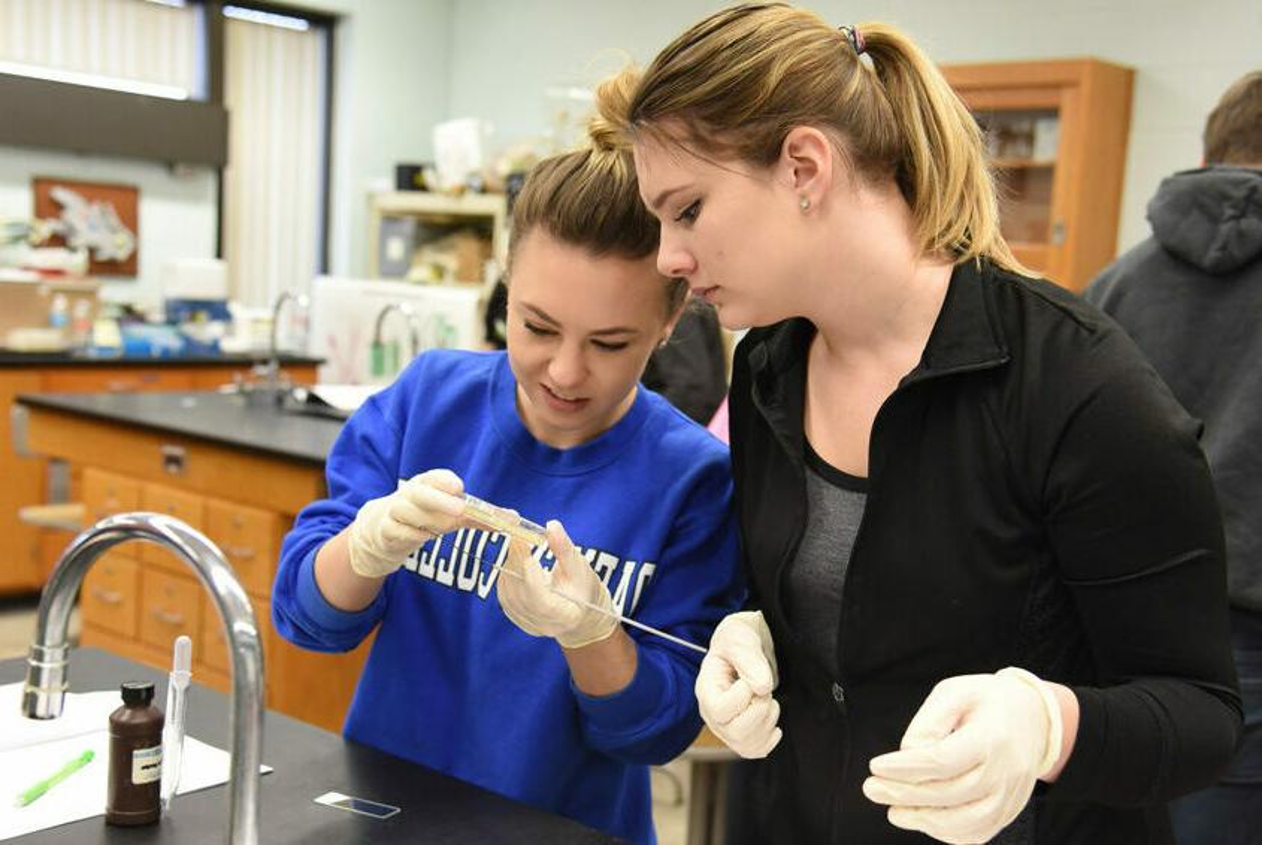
Operator: Does a 0.02 meters opening suffice to grasp the brown glass bottle across its width? Write 1 for yes and 0 for no.
Robot: 0
Operator: Longest side of the brown glass bottle — how long?
Robot: Best guess, 0.10 meters.
Operator: What's the range from the camera to the latex glove at pixel (741,686)?
Robot: Around 1.47 meters.
